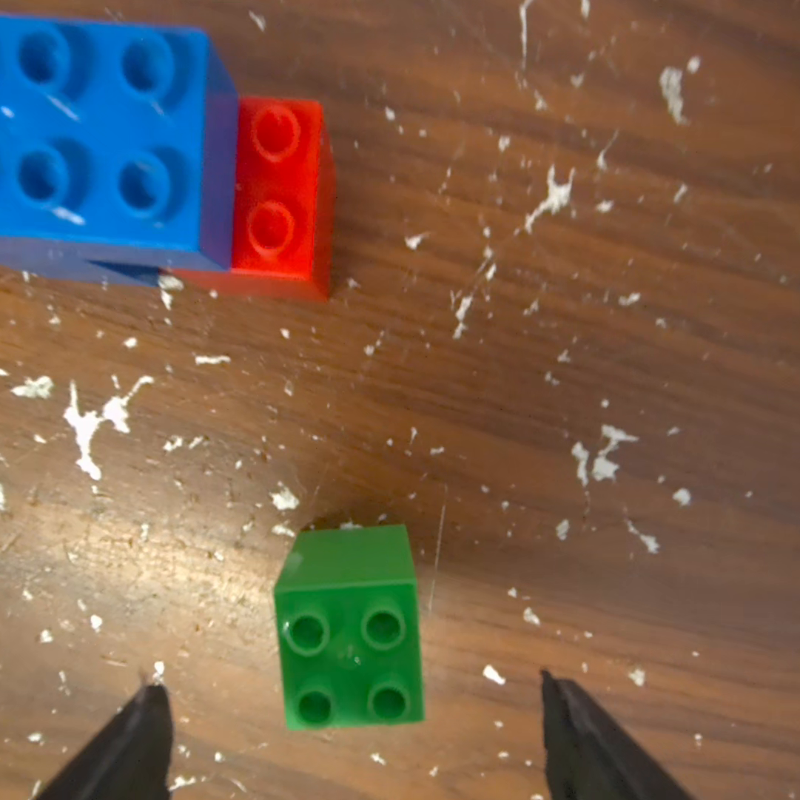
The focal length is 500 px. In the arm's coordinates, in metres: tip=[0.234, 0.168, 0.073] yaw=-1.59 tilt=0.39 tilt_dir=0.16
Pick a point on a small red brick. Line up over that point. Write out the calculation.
Small red brick: at (280, 186)
Spot straight below the gripper: (348, 682)
Offset right in the image: about -0.015 m
Offset up in the image: about 0.095 m
Image right, in the arm's axes = (cos(yaw), sin(yaw)) = (cos(-1.59), sin(-1.59)) = (-0.019, -1.000)
Image up, in the arm's axes = (-sin(yaw), cos(yaw)) = (1.000, -0.019)
Move = offset right * image right + offset up * image up = -0.015 * (-0.019, -1.000) + 0.095 * (1.000, -0.019) = (0.095, 0.013) m
Target = tip + move = (0.234, 0.168) + (0.095, 0.013) = (0.329, 0.181) m
Length of the move = sqrt(0.095^2 + 0.013^2) = 0.096 m
Lined up already (within 0.02 m)? 0.096 >= 0.02, so no
